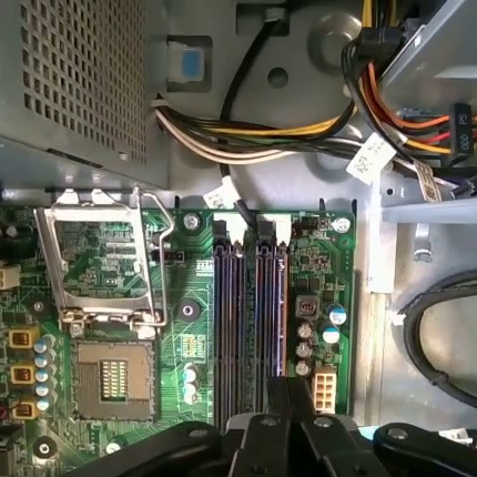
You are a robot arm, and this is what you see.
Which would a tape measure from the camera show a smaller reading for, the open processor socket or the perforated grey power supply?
the perforated grey power supply
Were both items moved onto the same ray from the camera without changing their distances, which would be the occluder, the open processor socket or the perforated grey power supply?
the perforated grey power supply
